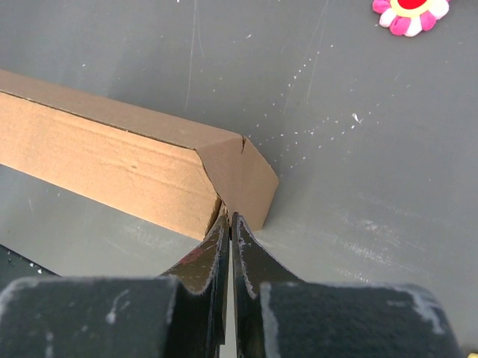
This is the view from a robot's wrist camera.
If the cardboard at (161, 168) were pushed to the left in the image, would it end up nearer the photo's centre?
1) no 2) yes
1) no
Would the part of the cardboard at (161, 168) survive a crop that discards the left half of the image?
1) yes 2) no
2) no
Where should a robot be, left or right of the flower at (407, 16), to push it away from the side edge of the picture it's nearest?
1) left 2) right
2) right
